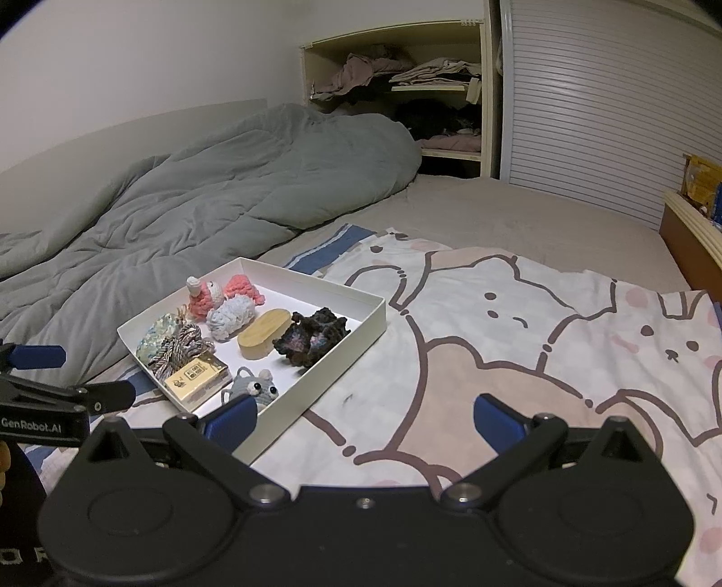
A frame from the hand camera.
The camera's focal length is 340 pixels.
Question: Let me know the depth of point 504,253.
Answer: About 59.4 cm.

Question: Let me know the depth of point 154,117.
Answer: About 78.0 cm.

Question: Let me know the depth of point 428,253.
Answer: About 62.8 cm.

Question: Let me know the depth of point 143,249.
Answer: About 53.1 cm.

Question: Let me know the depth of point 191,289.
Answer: About 44.6 cm.

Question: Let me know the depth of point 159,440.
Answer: About 7.3 cm.

